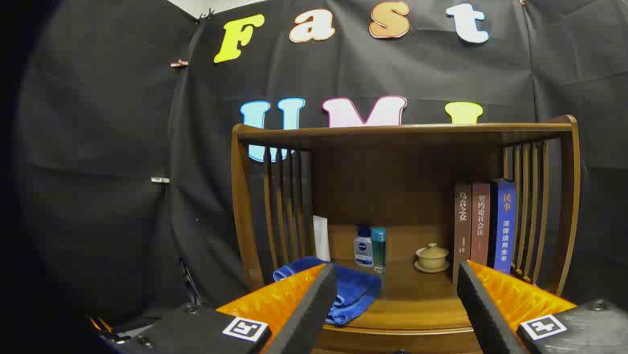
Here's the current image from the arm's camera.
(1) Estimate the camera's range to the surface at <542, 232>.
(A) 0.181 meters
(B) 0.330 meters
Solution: B
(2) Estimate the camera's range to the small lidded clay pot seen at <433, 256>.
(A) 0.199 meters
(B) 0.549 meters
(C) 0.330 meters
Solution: B
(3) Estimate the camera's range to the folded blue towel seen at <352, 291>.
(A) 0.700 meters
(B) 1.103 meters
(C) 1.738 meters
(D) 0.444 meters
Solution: D
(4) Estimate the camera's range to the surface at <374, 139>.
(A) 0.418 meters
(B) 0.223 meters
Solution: A
